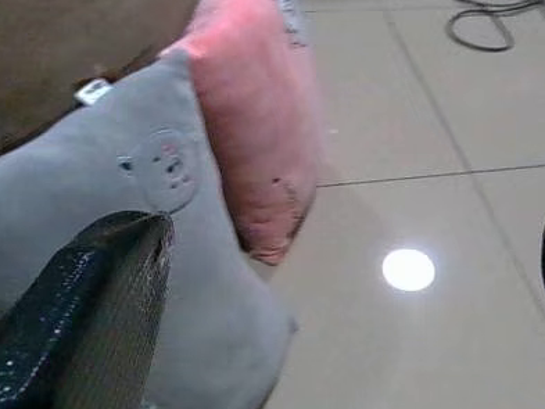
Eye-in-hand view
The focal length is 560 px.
The z-distance from the camera to the grey pillow at (x=214, y=318) is 544 millimetres.
Looking at pixel (x=451, y=110) and the pink pillow at (x=253, y=118), the camera sits closer to the pink pillow at (x=253, y=118).
Out of pixel (x=228, y=343) and pixel (x=383, y=391), the one further from the camera is pixel (x=383, y=391).
The extra depth of pixel (x=289, y=237) over pixel (x=46, y=18) is 285 millimetres.
The real-world distance between the grey pillow at (x=214, y=318) and the pink pillow at (x=253, y=118) is approximately 219 millimetres.
The distance from pixel (x=383, y=391) to pixel (x=289, y=176) is 288 millimetres.
The distance between the camera and pixel (x=255, y=190) comes out to 697 millimetres.
Looking through the camera, pixel (x=289, y=176) is about 726 millimetres away.
